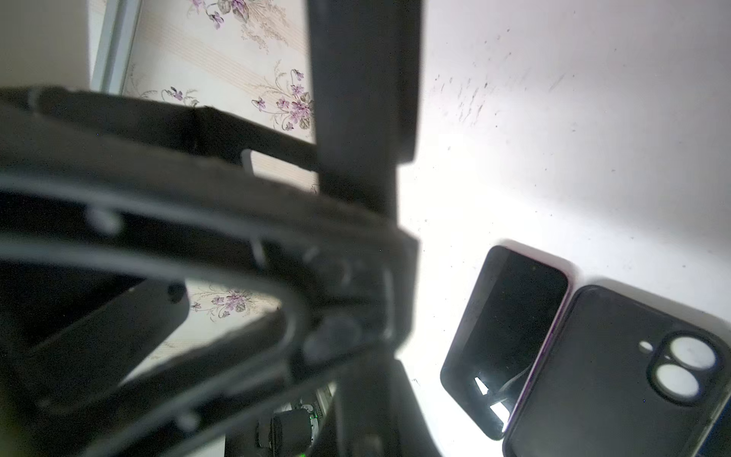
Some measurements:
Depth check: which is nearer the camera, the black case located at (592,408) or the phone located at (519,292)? The black case is closer to the camera.
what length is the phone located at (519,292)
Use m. Probably 0.146 m.
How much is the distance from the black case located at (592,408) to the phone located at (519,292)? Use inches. ~3.3 in
